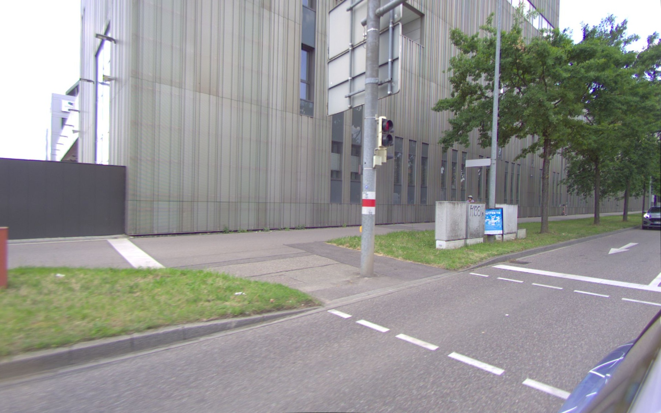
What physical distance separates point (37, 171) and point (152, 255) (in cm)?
470

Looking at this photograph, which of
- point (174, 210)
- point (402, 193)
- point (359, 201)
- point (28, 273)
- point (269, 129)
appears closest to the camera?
point (28, 273)

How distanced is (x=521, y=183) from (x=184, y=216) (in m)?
29.5

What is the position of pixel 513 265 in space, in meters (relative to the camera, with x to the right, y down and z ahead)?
(4.53, 1.46, 8.25)

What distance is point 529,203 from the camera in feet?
105

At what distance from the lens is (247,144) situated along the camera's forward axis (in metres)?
13.2

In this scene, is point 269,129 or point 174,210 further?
point 269,129

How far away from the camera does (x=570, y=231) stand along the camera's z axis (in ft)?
53.9

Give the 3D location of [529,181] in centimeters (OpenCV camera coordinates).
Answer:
(1897, -193, 3185)

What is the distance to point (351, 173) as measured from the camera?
17.2m

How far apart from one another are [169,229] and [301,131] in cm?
659

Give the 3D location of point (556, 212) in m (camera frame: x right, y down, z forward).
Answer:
(25.01, 1.00, 37.07)

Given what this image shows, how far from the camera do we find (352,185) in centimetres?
1679

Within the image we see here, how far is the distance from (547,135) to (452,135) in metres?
4.04

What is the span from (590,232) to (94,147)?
24439 mm

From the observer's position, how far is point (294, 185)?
48.2ft

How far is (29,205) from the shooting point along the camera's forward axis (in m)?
9.49

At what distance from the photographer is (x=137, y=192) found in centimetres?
1076

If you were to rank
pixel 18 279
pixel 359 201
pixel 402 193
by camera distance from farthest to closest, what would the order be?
1. pixel 402 193
2. pixel 359 201
3. pixel 18 279

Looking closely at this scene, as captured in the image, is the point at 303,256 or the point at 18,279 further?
the point at 303,256

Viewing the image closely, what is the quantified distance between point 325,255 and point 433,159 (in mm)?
14791

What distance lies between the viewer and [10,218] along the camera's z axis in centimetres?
923
